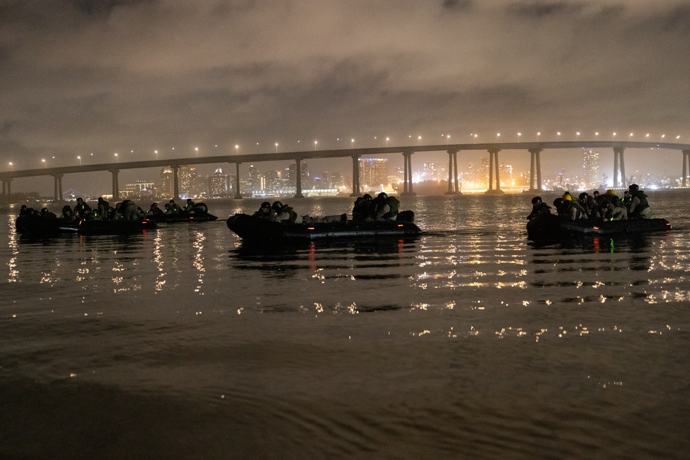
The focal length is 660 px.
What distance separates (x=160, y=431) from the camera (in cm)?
452

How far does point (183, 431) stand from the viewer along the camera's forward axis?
4504 mm

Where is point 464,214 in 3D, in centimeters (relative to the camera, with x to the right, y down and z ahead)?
(935, -124, 5125)

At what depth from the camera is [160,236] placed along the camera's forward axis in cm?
2759

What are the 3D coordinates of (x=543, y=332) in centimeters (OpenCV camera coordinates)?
(217, 113, 718)

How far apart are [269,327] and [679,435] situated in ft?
15.4

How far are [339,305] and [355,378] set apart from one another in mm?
3666

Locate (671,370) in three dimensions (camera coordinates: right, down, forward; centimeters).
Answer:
(281, 121, 566)

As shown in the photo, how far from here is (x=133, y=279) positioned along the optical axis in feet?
42.0

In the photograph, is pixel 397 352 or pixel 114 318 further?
pixel 114 318

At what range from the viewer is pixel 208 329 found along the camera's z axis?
7766 millimetres

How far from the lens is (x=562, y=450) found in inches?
159

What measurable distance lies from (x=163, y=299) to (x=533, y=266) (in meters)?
7.73

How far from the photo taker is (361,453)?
408 cm

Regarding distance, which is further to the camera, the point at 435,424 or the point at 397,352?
the point at 397,352

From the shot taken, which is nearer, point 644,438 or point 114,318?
point 644,438

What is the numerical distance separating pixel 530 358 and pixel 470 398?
1353 mm

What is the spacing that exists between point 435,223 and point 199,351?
30.9 metres

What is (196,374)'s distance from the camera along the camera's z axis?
5.84 metres

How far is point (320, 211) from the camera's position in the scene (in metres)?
71.9

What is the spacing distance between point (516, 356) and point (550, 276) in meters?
6.15

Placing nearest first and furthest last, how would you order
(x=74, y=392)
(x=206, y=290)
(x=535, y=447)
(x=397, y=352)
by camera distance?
(x=535, y=447) → (x=74, y=392) → (x=397, y=352) → (x=206, y=290)

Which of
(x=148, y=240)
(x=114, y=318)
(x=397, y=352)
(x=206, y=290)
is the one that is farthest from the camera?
(x=148, y=240)
